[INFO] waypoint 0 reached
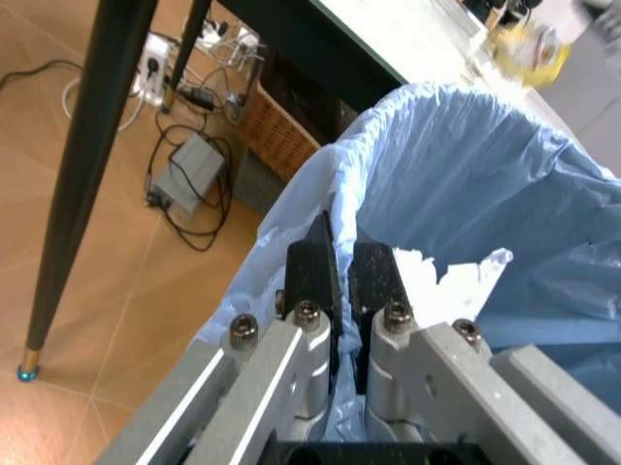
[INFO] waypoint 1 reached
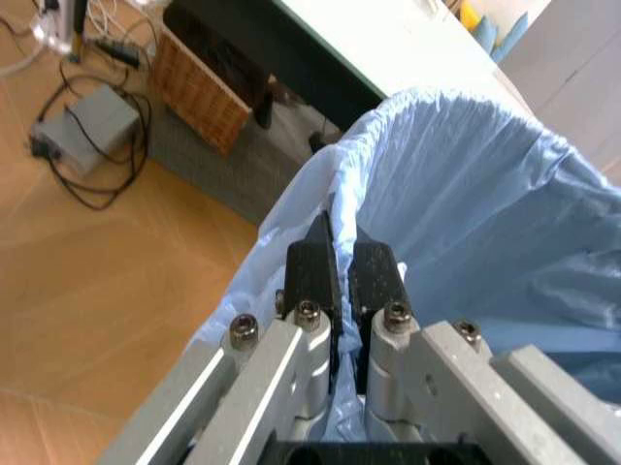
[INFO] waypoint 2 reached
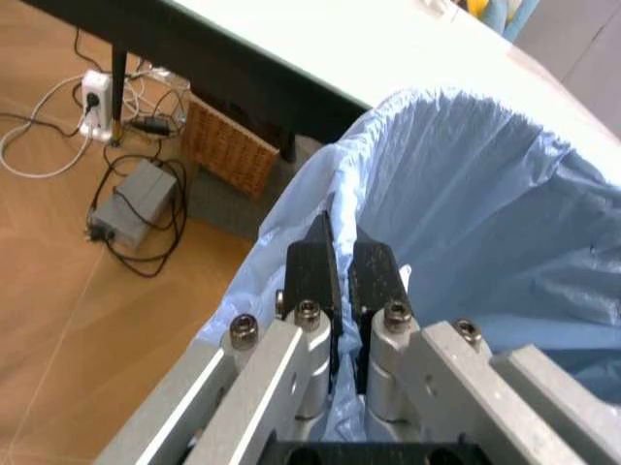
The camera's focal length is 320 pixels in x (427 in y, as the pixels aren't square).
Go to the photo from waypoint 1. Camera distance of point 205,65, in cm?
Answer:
In camera coordinates, point 205,65 has a depth of 91.4 centimetres.
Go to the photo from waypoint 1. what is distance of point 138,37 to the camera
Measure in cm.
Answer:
Point 138,37 lies at roughly 122.6 centimetres from the camera.
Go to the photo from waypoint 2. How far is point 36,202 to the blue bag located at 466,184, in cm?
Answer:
Straight-line distance, point 36,202 to the blue bag located at 466,184: 114.5 centimetres.
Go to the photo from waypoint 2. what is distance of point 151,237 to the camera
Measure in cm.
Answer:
The range from the camera to point 151,237 is 100.2 centimetres.
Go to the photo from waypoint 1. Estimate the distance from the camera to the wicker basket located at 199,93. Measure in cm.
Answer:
The wicker basket located at 199,93 appears at a camera distance of 96.2 centimetres.
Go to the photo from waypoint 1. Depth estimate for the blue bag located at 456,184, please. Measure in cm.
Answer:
Measured from the camera, the blue bag located at 456,184 is 21.0 centimetres away.
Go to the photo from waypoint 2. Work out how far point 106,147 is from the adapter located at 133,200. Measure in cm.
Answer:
distance from point 106,147 to the adapter located at 133,200 is roughly 25.3 centimetres
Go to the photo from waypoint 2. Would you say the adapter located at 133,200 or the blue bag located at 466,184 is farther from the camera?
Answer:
Between the adapter located at 133,200 and the blue bag located at 466,184, the one lying at greater depth is the adapter.
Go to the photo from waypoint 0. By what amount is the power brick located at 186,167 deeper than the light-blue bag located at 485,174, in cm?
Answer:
Measured from the camera, the power brick located at 186,167 sits behind the light-blue bag located at 485,174 by 81.9 centimetres.
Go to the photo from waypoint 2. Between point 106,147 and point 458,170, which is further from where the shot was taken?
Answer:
Of the pair point 458,170 and point 106,147, the one farther out is point 106,147.
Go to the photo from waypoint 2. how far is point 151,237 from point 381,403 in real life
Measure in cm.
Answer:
The direct distance between point 381,403 and point 151,237 works out to 104.8 centimetres.
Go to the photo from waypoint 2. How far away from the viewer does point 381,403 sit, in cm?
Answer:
Point 381,403 has a depth from the camera of 9.3 centimetres.
